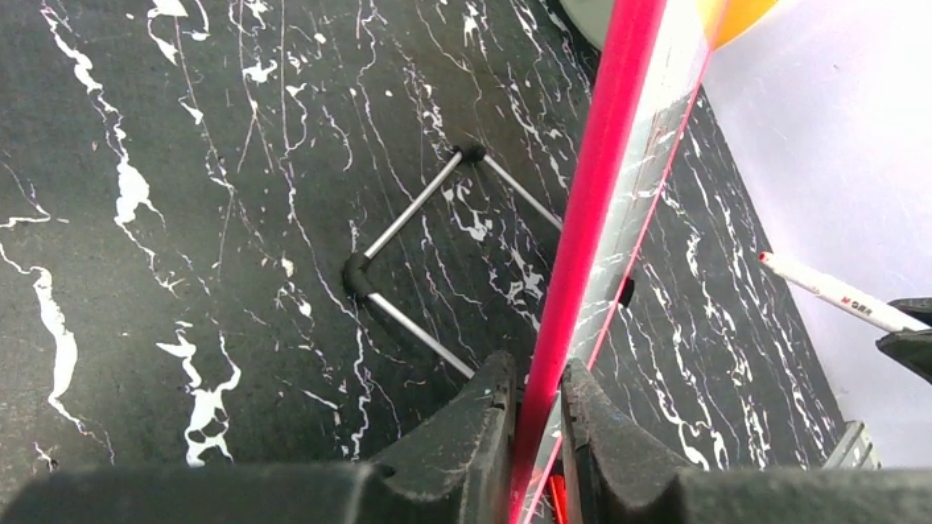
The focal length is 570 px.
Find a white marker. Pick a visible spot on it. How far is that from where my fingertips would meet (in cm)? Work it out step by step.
Where the fingertips would meet: pixel (535, 369), depth ≈ 14.9 cm
White marker: pixel (829, 288), depth ≈ 23.9 cm
Ahead = object depth − fingertip depth = 23.9 − 14.9 = 9.0 cm
Right of the fingertips ≈ 12.2 cm
Down from the fingertips ≈ -2.3 cm
Total distance = √(ahead² + right² + down²) = √(9.0² + 12.2² + (-2.3)²) = 15.3 cm
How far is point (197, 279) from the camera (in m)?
0.241
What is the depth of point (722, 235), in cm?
66.9
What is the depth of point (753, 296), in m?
0.672
